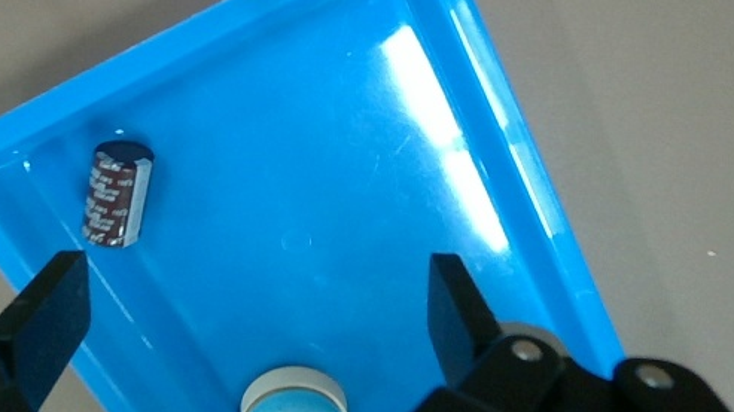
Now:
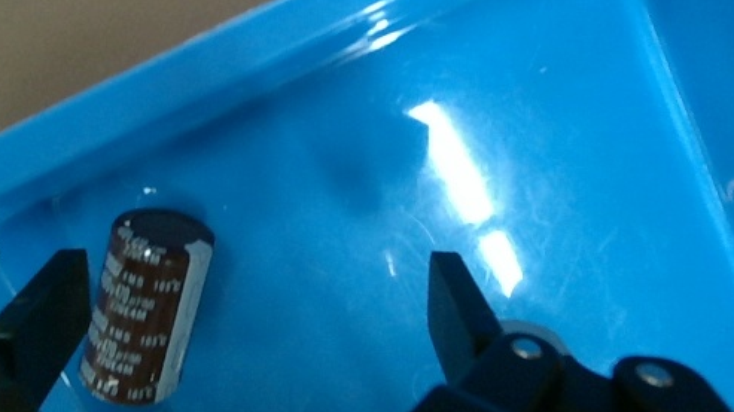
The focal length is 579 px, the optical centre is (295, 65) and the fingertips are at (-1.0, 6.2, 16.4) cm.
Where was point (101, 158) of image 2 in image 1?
[86, 113]
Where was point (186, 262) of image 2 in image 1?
[135, 170]
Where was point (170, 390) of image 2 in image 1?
[133, 240]
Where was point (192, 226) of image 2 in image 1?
[142, 150]
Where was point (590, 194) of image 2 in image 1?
[383, 126]
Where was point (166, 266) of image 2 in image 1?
[124, 172]
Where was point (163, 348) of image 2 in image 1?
[126, 217]
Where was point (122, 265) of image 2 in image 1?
[100, 172]
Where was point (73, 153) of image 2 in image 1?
[69, 113]
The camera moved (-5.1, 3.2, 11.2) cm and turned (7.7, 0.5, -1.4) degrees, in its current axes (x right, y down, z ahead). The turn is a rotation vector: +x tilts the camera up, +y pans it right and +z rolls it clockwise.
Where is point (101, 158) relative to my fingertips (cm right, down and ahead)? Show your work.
Match in image 1: (86, 113)
Lens distortion: small
Corrected for the turn = (86, 113) rotated by (-7.7, -0.5, 1.4) degrees = (74, 188)
Disparity in y = 188 − 158 = 30 px
Pixels from centre = 188 − 65 = 123 px
Depth = (focal length × move down − pixels from centre × move ahead) / disparity = (579 × 3.2 − 123 × 11.2) / 30 = (1852.8 − 1377.6) / 30 = 475.2 / 30 = 15.8 cm
Right of the camera = (x − centre x) × depth / focal length = (101 − 295) × 15.8 / 579 = -5.3 cm
Down from the camera = (y − centre y) × depth / focal length = (158 − 65) × 15.8 / 579 = 2.5 cm
Offset = (right, down, depth) − fingertips = (-5.3, 2.5, 15.8) − (-1.0, 6.2, 16.4) = (-4.3, -3.7, -0.6) cm
Would closing now pinch that exact spot? no
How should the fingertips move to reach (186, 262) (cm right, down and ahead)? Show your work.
Match in image 1: (135, 170)
Lens distortion: small
Corrected for the turn = (135, 170) rotated by (-7.7, -0.5, 1.4) degrees = (120, 249)
Disparity in x = 120 − 186 = -66 px
Pixels from centre = 120 − 295 = -175 px
Depth = (focal length × move right − pixels from centre × move ahead) / disparity = (579 × (-5.1) − (-175) × 11.2) / (-66) = (-2952.9 − (-1960)) / (-66) = -992.9 / (-66) = 15.0 cm
Right of the camera = (x − centre x) × depth / focal length = (186 − 295) × 15.0 / 579 = -2.8 cm
Down from the camera = (y − centre y) × depth / focal length = (262 − 65) × 15.0 / 579 = 5.1 cm
Offset = (right, down, depth) − fingertips = (-2.8, 5.1, 15.0) − (-1.0, 6.2, 16.4) = (-1.8, -1.1, -1.4) cm
Would closing now pinch that exact spot? maybe
